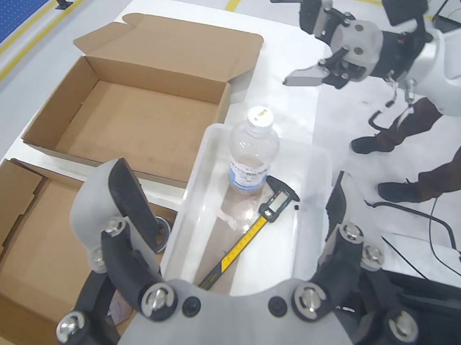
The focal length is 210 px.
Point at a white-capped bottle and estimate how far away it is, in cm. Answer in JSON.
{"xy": [254, 140], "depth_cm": 24.7}
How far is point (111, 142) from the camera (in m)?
0.41
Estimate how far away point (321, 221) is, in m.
0.28
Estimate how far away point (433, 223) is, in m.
1.04
